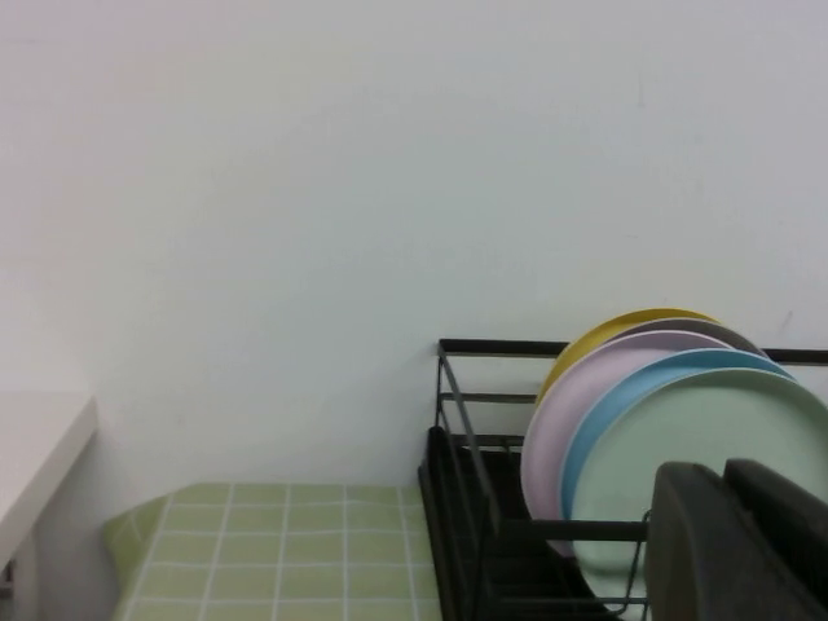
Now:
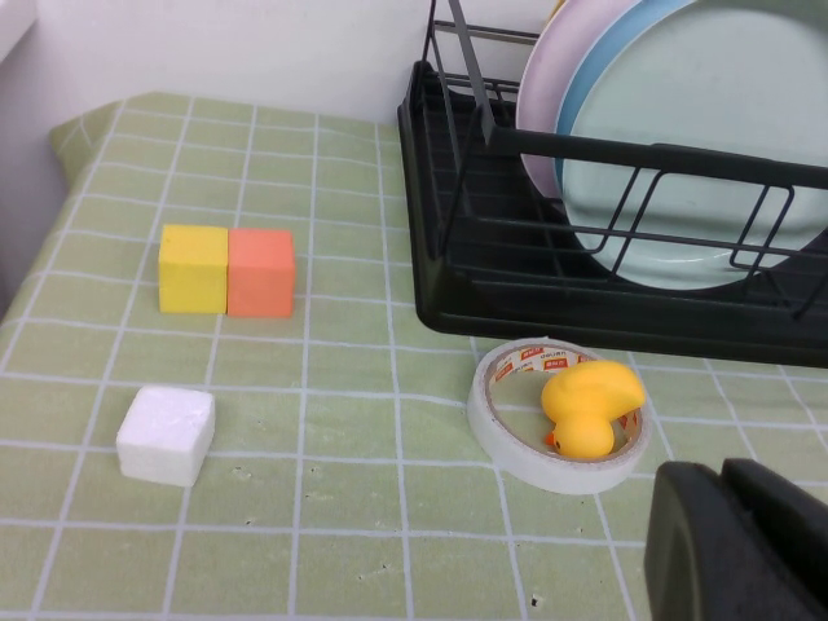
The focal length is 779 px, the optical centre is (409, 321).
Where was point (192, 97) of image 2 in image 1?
[232, 484]
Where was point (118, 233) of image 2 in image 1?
out of view
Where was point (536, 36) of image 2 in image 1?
[531, 400]
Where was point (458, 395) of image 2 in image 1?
out of view
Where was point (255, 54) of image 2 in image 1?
[287, 438]
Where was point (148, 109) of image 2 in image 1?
[193, 501]
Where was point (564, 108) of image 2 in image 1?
[565, 475]
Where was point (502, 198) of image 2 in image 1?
[523, 556]
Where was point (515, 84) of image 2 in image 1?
[521, 437]
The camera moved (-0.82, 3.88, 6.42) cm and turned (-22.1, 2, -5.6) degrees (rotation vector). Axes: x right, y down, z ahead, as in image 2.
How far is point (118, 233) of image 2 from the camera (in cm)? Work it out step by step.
Same point in image 1: out of view, so can't triangulate
Depth by eye: about 50.1 cm
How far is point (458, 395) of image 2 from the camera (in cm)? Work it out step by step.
Same point in image 1: out of view, so can't triangulate
Depth by eye: about 43.7 cm
